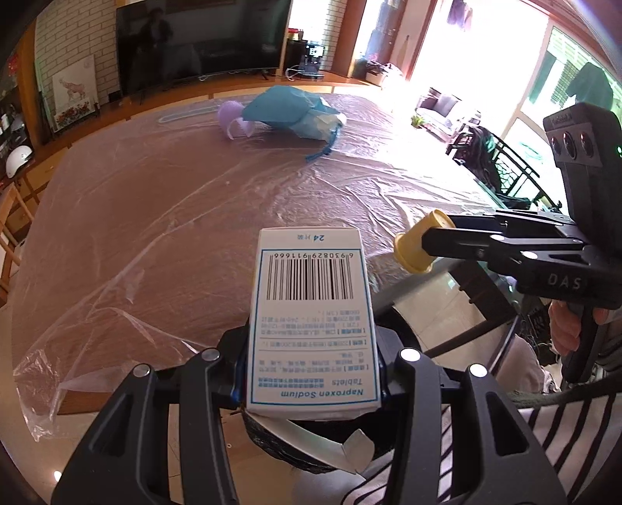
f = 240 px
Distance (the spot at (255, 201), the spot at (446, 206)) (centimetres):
23
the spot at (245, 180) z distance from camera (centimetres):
22
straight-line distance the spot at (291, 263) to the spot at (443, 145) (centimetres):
317
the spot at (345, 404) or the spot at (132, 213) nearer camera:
spot at (345, 404)
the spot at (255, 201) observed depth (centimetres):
21
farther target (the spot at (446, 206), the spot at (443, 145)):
spot at (443, 145)
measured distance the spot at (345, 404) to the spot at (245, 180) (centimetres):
22
